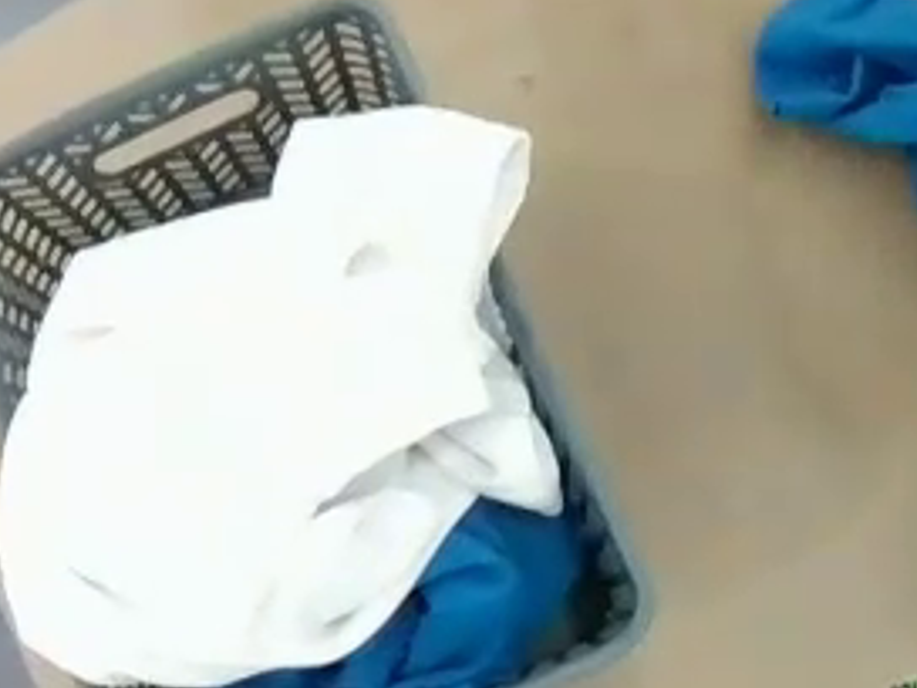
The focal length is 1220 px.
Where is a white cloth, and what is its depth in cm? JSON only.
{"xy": [274, 399], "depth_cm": 42.4}
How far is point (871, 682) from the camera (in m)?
0.56
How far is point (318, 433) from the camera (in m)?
0.42
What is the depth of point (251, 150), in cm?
58.2
